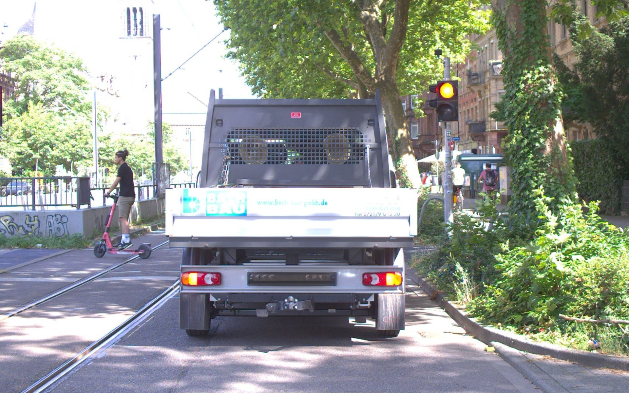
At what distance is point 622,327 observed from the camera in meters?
8.96

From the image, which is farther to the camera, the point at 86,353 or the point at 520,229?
the point at 520,229

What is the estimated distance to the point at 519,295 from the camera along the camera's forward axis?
1047 cm

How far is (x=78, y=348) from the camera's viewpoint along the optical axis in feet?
32.4

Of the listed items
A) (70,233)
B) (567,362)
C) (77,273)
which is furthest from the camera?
(70,233)

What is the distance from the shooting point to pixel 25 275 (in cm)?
1707

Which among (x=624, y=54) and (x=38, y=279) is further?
(x=624, y=54)

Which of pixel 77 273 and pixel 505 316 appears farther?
pixel 77 273

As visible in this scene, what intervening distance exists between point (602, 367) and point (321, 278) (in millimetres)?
2500

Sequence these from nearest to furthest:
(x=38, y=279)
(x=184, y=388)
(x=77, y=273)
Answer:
1. (x=184, y=388)
2. (x=38, y=279)
3. (x=77, y=273)

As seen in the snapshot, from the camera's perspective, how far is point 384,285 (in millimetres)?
9598

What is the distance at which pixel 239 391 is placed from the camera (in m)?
7.89

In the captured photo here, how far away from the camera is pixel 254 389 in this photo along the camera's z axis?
318 inches

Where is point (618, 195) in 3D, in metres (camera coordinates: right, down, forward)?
(8.84, 0.09, 32.42)

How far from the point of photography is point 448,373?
8804 millimetres

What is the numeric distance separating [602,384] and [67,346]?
4.66m

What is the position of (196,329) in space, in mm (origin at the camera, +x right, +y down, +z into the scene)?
(-1039, 1222, 10057)

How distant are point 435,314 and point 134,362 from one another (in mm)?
4226

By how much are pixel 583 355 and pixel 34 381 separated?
4196mm

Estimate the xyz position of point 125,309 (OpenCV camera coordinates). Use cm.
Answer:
(-212, 132, 1276)

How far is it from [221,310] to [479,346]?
7.71 ft

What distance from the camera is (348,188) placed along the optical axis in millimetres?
11097

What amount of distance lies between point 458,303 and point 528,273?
2504 mm
